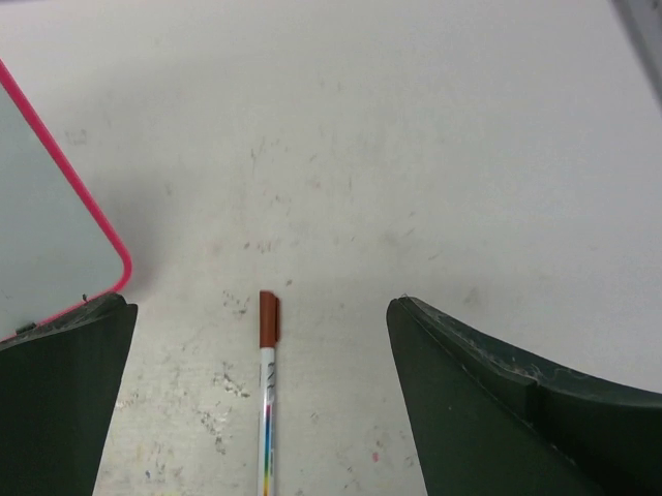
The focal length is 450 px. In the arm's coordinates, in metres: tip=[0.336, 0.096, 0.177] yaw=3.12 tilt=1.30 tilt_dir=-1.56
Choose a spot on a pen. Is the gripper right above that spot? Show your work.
Pen: pixel (269, 304)
Going straight down, the gripper lands at: (294, 381)
Error right in the image ≈ -0.017 m
Error up in the image ≈ 0.056 m
Image right, in the arm's axes = (cos(yaw), sin(yaw)) = (cos(3.12), sin(3.12)) = (-1.000, 0.022)
Image up, in the arm's axes = (-sin(yaw), cos(yaw)) = (-0.022, -1.000)
Move = error right × image right + error up × image up = -0.017 × (-1.000, 0.022) + 0.056 × (-0.022, -1.000) = (0.016, -0.056) m
New position = tip + move = (0.336, 0.096) + (0.016, -0.056) = (0.352, 0.040) m
Distance to move = √(0.016² + (-0.056)²) = 0.058 m
Lined up (within 0.02 m)? 0.058 ≥ 0.02, so no
